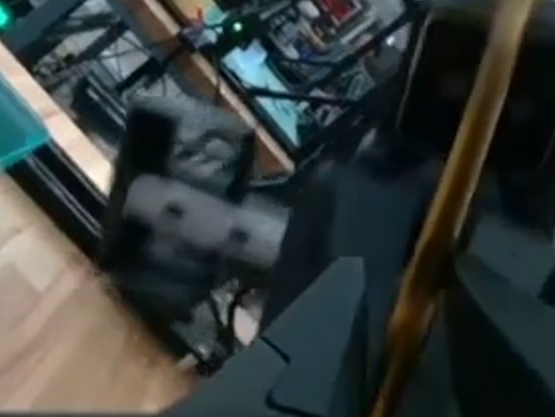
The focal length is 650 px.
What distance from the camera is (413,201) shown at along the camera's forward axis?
16.1 centimetres

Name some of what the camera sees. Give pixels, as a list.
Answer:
- gold spoon (455,151)

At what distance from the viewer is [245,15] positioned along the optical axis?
5.798 feet

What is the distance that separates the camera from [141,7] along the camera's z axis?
61.14 inches

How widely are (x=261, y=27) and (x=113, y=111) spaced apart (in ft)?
3.233

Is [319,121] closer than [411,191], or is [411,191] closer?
[411,191]

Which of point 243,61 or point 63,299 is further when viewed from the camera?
point 243,61

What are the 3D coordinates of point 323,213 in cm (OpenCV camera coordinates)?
(1.2, 0.1, 15.9)

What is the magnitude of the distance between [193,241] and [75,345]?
35.4 centimetres

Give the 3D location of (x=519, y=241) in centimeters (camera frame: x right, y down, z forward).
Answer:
(5.9, 0.8, 15.3)

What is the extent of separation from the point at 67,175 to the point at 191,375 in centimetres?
22.4

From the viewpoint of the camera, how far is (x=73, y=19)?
65.50 inches

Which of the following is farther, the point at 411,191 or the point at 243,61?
the point at 243,61

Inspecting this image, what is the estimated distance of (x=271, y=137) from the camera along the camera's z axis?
1737 millimetres

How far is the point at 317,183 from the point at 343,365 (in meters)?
0.096

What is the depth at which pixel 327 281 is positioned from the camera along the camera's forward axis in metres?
0.093

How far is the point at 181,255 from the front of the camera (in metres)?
0.205

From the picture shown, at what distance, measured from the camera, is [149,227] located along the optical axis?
20.3cm
